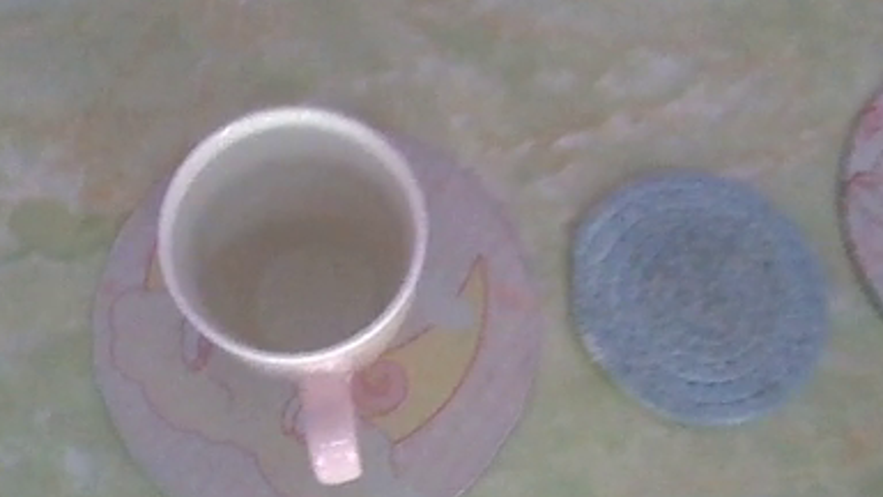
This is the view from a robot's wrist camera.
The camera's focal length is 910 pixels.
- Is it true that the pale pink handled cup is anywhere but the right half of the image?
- Yes
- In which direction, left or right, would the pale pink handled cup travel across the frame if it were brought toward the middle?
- Right
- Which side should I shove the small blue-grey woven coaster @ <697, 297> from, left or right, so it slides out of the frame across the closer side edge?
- Left
